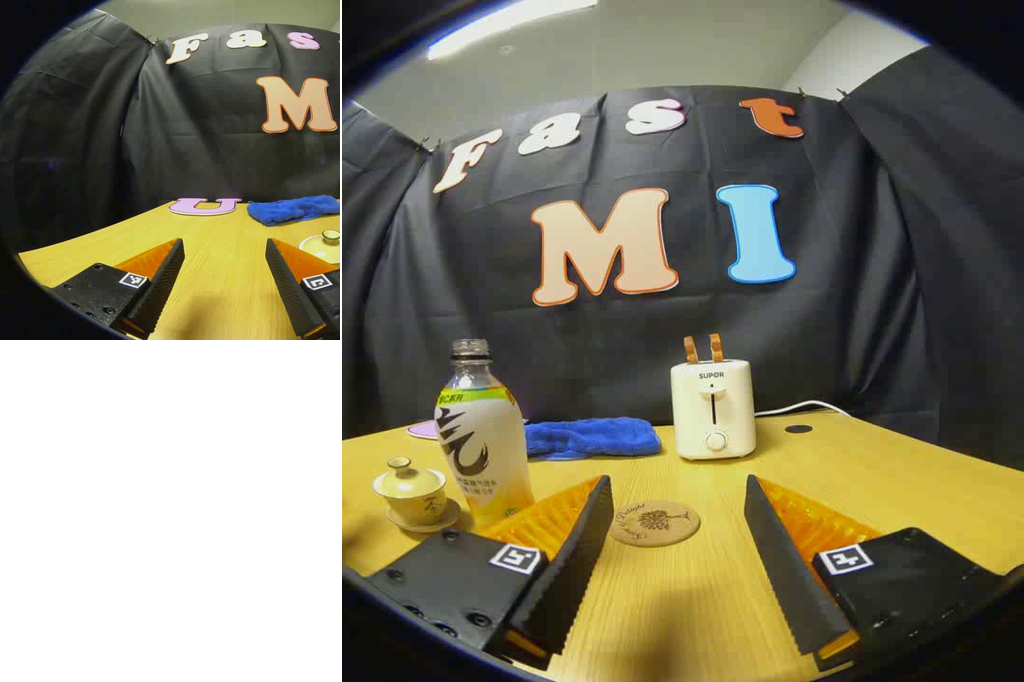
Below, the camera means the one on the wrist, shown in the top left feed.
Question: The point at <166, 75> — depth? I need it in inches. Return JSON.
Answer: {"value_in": 35.8}

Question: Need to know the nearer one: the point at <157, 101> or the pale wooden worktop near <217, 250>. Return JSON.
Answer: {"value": "pale wooden worktop near <217, 250>"}

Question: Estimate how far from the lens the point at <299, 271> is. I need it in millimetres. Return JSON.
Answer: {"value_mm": 61}

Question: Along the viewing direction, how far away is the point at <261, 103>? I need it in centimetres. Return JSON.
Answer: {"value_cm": 61.7}

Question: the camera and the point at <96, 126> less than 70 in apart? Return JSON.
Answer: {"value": true}

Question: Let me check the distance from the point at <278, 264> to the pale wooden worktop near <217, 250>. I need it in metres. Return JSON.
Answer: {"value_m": 0.245}

